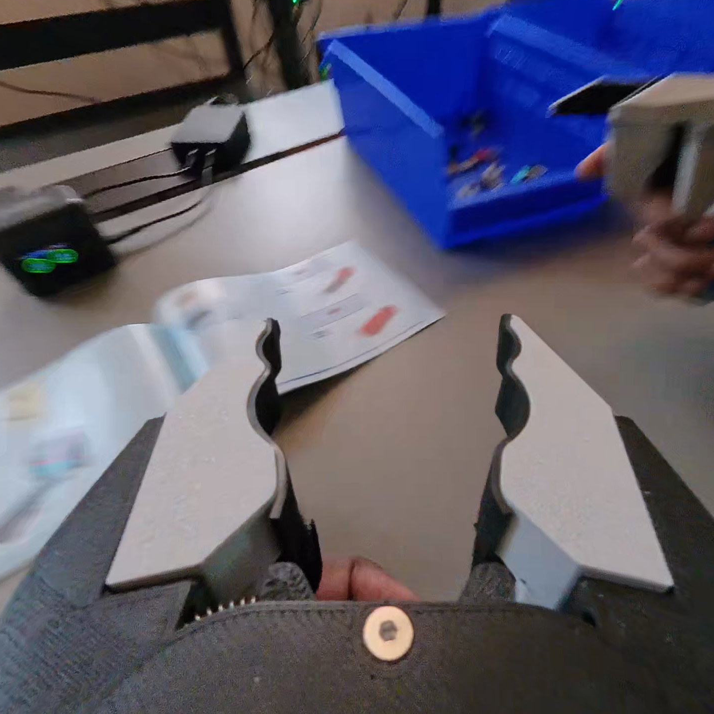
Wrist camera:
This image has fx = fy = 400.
**Give me the direct distance from the surface at [301, 596] to the surface at [201, 671]. Answer in millimetres. Return JSON.**
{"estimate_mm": 22}

**Compared with the surface at [222, 364], is the surface at [434, 195] farther from the camera? Return JSON.**
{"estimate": true}

**Depth to the surface at [345, 193], please. Answer in millimetres. Return JSON.**
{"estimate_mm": 435}

**I'd like the distance from the camera to the surface at [394, 35]. Answer in millimetres. Return JSON.**
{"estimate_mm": 457}

**The surface at [201, 671] is how far from the camera (millimetres)? Return JSON.**
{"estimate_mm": 48}

